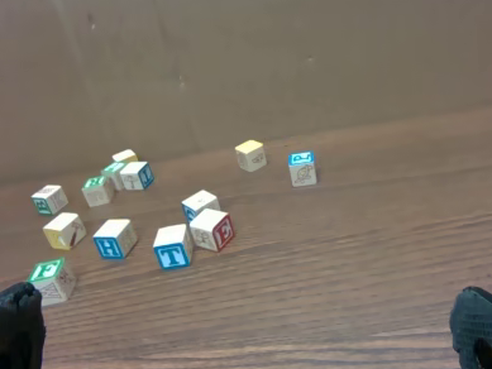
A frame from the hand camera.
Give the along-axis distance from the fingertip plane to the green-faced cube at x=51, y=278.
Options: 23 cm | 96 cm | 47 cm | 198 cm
23 cm

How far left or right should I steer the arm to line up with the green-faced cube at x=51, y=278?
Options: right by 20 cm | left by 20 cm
left by 20 cm

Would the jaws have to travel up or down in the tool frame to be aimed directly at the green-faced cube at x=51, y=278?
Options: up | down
down

